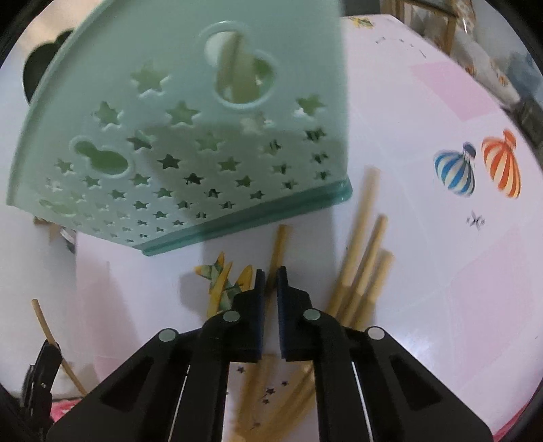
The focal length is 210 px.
How do the surface at (x=400, y=183) and the table seen at (x=441, y=255) compare, which is closer to the camera? Reply in plain English.
Comparing the surface at (x=400, y=183) with the table seen at (x=441, y=255), the nearer to the camera is the table seen at (x=441, y=255).
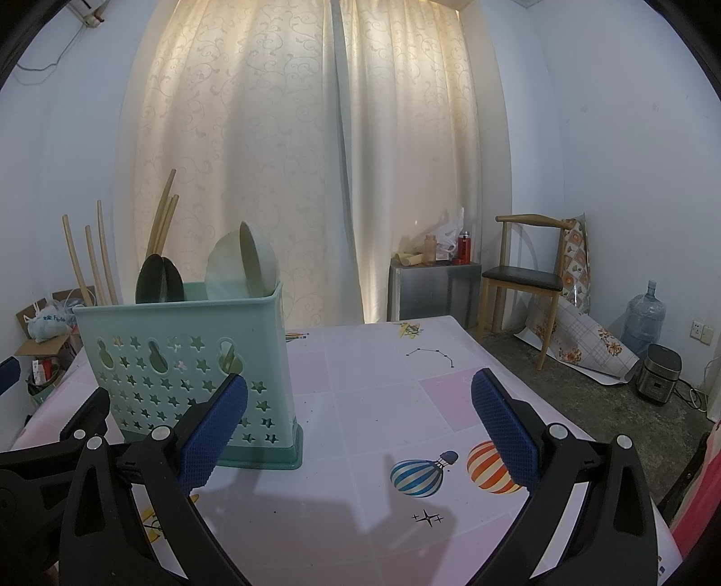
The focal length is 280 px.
How do the table seen at (x=382, y=360) and the metal cabinet seen at (x=432, y=289) compare, which is closer to the camera? Reply in plain English.
Comparing the table seen at (x=382, y=360) with the metal cabinet seen at (x=432, y=289), the nearer to the camera is the table.
